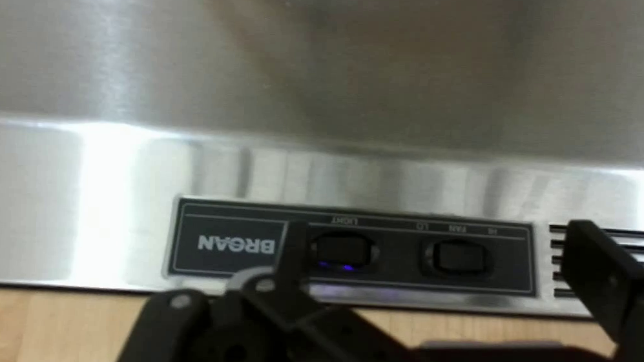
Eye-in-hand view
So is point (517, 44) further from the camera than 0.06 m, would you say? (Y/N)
Y.

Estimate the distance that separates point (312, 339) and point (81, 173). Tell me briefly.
Just about 0.143 m.

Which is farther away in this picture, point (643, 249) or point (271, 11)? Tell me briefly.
Point (643, 249) is the more distant one.

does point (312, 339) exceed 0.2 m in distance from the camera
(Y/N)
N.

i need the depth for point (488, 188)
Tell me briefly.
I'd say 0.196 m.

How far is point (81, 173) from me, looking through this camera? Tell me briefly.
Point (81, 173) sits about 0.193 m away.

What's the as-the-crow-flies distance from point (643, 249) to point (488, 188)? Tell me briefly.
approx 0.069 m

